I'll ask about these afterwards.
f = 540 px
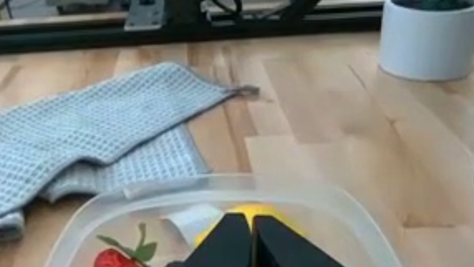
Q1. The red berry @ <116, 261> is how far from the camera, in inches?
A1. 11.1

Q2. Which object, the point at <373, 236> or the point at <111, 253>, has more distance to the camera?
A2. point at <373, 236>

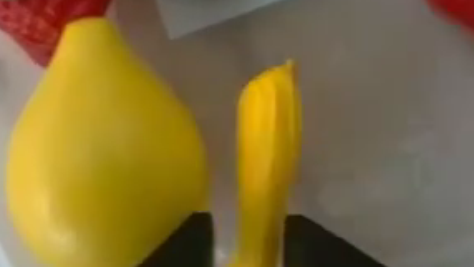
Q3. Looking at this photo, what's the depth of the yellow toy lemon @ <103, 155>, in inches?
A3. 4.4

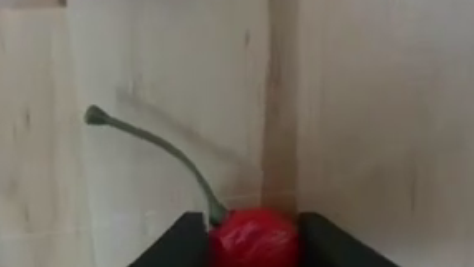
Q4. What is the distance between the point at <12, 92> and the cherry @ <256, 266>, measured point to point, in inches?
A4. 2.3

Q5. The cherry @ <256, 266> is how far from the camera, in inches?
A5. 3.7

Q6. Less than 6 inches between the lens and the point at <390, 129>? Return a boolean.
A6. true

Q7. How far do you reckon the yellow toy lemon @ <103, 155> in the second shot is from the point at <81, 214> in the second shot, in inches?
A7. 0.5

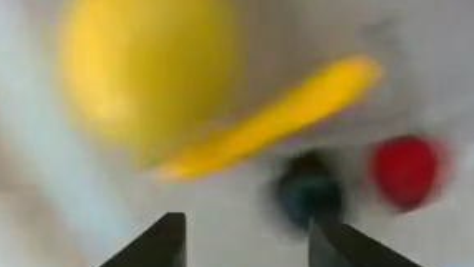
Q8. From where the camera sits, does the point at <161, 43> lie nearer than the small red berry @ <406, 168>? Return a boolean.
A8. true

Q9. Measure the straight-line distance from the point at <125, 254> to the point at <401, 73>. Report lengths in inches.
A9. 5.4

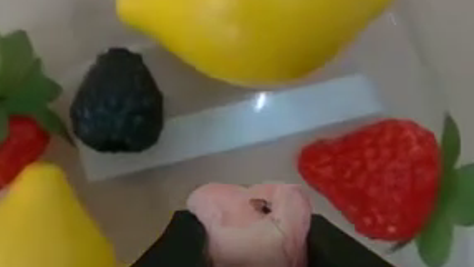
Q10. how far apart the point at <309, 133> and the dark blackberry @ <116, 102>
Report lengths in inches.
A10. 2.5

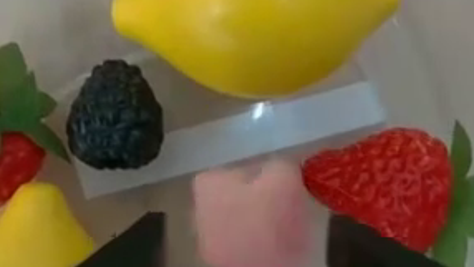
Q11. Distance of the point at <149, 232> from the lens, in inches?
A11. 3.7

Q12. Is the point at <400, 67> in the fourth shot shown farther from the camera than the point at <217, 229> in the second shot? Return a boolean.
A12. true

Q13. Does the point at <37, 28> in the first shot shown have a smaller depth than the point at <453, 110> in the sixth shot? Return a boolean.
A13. false

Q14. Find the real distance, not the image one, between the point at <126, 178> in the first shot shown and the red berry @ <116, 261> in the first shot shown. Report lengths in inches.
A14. 5.8

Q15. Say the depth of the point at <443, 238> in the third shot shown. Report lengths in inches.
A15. 4.2

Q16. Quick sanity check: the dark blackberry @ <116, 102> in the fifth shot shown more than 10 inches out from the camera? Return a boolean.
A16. false

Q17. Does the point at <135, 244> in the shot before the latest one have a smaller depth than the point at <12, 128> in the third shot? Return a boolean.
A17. false

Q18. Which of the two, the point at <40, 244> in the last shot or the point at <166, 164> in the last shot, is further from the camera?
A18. point at <166, 164> in the last shot

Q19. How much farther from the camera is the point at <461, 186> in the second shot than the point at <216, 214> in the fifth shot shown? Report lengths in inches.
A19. 1.4

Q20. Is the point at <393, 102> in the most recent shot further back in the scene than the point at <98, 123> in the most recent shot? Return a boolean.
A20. true

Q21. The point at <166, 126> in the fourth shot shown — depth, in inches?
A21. 6.2

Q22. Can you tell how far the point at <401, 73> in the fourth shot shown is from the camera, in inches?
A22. 7.5

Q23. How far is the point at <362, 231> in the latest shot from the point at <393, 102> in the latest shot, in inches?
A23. 4.1

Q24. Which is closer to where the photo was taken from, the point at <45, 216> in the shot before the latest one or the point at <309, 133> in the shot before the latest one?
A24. point at <45, 216> in the shot before the latest one

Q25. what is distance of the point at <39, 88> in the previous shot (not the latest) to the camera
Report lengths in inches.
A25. 5.8

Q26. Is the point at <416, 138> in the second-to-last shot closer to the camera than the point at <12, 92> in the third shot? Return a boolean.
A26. false

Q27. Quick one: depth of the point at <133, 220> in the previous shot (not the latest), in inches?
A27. 6.5

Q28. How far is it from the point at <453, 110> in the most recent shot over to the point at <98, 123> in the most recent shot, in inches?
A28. 5.0

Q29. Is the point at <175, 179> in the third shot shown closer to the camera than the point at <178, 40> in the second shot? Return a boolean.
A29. true

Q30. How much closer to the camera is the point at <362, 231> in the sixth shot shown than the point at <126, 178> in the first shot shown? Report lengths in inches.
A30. 12.8

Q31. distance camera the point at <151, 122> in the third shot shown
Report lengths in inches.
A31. 4.2

